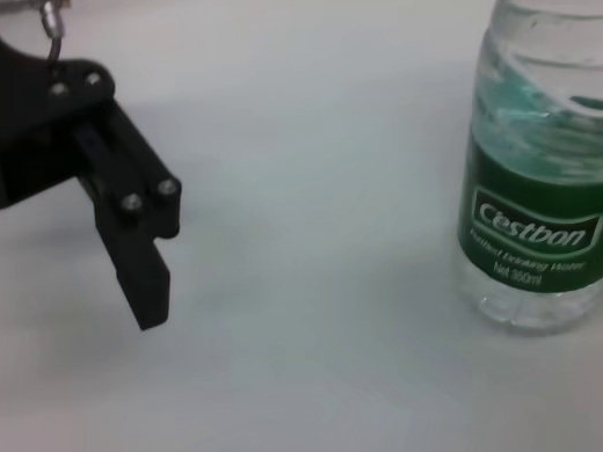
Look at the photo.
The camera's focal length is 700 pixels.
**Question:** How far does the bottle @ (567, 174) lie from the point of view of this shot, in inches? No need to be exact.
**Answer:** around 8in

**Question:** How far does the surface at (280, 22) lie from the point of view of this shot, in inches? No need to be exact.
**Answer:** around 17in

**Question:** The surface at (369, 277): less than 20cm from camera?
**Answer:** nope

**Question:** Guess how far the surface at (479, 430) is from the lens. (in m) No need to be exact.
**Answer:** around 0.24m

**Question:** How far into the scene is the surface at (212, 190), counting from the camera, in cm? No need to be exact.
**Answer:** around 34cm

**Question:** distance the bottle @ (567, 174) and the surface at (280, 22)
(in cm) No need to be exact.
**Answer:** around 27cm

